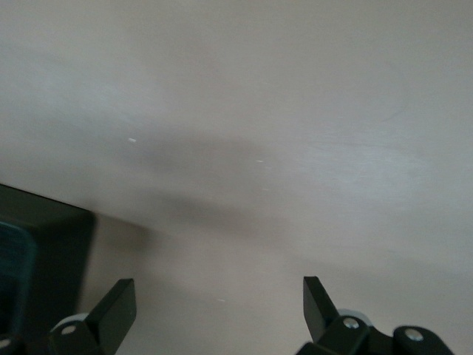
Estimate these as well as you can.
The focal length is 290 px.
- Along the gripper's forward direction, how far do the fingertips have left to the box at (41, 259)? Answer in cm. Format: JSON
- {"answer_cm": 6.8}
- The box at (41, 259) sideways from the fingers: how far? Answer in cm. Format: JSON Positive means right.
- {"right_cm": -14.9}
